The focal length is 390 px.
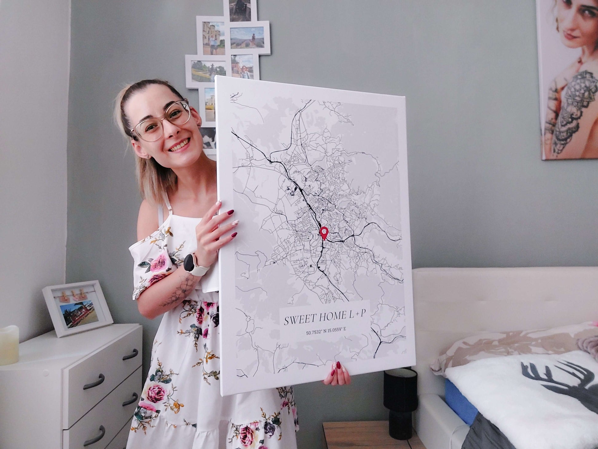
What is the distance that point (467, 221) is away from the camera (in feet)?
5.90

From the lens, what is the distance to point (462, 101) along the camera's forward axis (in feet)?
5.95

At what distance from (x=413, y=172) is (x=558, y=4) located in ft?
3.36

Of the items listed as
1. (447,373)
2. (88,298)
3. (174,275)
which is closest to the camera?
(174,275)

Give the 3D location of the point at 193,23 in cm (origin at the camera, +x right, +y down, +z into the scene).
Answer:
(-48, -91, 176)

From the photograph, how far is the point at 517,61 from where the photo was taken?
5.96 ft

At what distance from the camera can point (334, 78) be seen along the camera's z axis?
70.2 inches

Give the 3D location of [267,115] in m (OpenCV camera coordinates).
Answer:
(-0.08, -0.27, 0.97)

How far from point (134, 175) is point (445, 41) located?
61.3 inches

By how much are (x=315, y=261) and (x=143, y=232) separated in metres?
0.55

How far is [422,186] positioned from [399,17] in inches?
31.3

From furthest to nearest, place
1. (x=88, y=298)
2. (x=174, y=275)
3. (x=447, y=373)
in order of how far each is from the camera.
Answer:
1. (x=88, y=298)
2. (x=447, y=373)
3. (x=174, y=275)

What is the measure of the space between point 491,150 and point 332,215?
119 cm

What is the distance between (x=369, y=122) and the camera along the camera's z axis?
3.51ft

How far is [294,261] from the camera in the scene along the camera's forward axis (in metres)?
0.97

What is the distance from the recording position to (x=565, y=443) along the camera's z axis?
3.05 ft

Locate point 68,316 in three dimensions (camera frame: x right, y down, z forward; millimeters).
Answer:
(-918, 369, 1545)

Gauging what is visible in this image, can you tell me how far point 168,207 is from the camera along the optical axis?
1182 mm

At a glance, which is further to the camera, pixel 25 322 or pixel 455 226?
pixel 455 226

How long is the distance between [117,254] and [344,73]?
132cm

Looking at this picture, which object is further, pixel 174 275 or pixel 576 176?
pixel 576 176

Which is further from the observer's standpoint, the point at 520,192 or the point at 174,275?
the point at 520,192

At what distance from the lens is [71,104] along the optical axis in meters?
1.73
